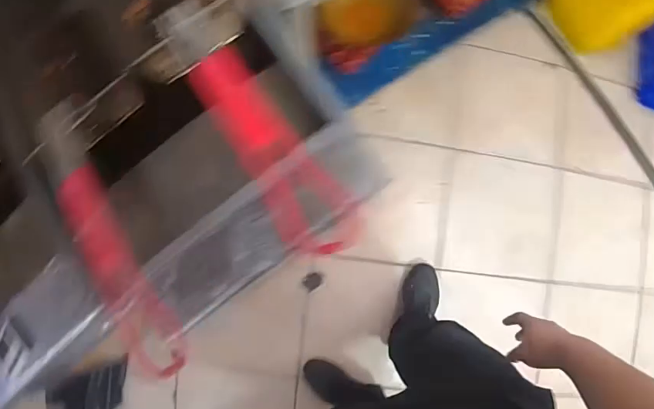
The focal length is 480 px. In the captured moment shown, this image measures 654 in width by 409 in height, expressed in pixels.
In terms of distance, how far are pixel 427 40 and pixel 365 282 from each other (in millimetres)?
819

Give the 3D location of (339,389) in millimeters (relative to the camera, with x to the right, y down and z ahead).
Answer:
(27, 593, 1447)

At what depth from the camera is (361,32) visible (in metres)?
1.475

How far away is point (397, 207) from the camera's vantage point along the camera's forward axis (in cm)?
149.1

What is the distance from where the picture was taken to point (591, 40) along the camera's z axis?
135.0 cm

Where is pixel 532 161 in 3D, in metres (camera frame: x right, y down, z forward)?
(0.685, -0.150, 1.482)

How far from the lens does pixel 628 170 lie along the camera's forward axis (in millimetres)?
1472

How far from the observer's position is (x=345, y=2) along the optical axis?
1.353m

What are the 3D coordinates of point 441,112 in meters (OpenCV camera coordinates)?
(0.377, -0.308, 1.528)

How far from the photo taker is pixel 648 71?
4.985 ft

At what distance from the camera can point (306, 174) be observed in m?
0.637

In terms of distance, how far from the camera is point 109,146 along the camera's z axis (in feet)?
2.250

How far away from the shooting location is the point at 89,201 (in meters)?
0.387
